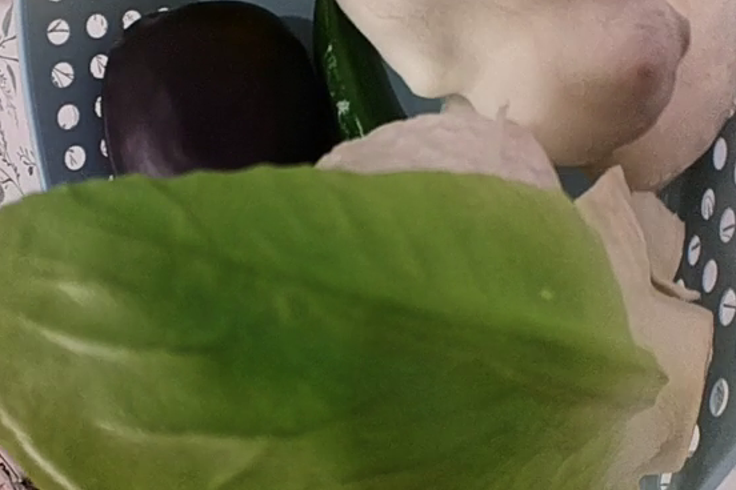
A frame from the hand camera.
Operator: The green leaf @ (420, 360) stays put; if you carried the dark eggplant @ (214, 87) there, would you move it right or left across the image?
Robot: Right
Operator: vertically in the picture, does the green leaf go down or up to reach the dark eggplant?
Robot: Up
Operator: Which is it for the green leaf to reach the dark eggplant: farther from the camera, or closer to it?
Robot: Farther
